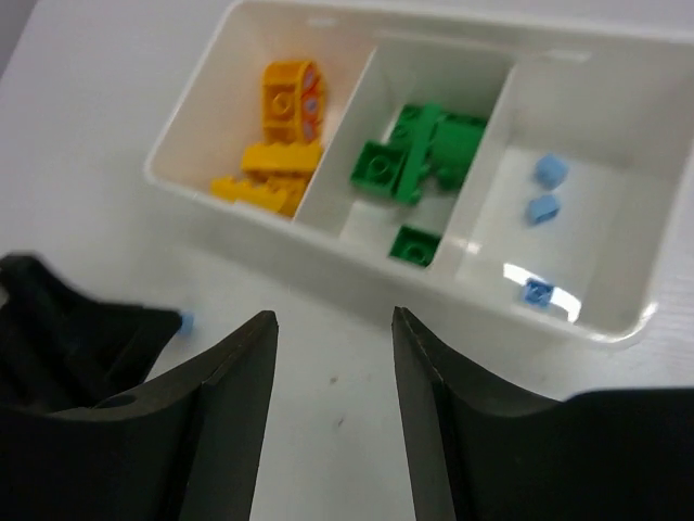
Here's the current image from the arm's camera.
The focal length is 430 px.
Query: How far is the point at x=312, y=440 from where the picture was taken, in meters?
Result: ~0.280 meters
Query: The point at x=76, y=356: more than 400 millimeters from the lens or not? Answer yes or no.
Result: no
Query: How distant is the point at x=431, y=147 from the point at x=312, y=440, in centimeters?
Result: ~20.2 centimeters
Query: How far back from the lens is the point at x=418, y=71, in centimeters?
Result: ~27.1 centimeters
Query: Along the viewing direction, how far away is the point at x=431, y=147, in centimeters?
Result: ~26.2 centimeters
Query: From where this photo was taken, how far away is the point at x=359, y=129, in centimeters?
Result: ~28.1 centimeters
